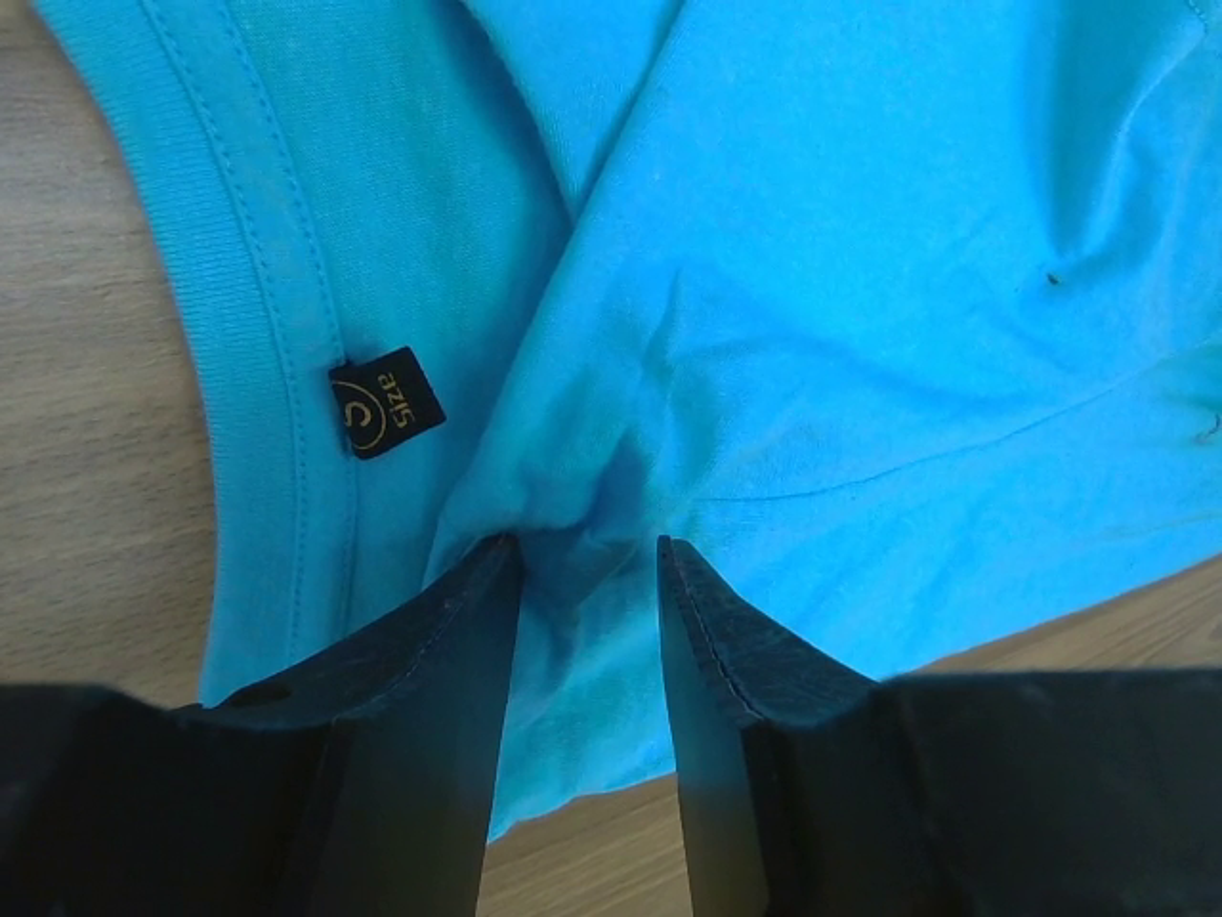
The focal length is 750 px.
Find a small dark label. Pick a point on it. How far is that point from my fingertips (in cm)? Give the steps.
Where the fingertips would meet: at (586, 550), depth ≈ 14.9 cm
Small dark label: at (386, 402), depth ≈ 12.2 cm
Forward = object depth − fingertip depth = 12.2 − 14.9 = -2.7 cm
Right of the fingertips ≈ -3.2 cm
Down from the fingertips ≈ -2.7 cm
Total distance = √(forward² + right² + down²) = √((-2.7)² + (-3.2)² + (-2.7)²) = 5.0 cm
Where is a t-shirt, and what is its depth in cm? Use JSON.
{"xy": [858, 287], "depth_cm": 15.6}
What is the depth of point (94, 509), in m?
0.120
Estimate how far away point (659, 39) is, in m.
0.122
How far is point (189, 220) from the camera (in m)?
0.109
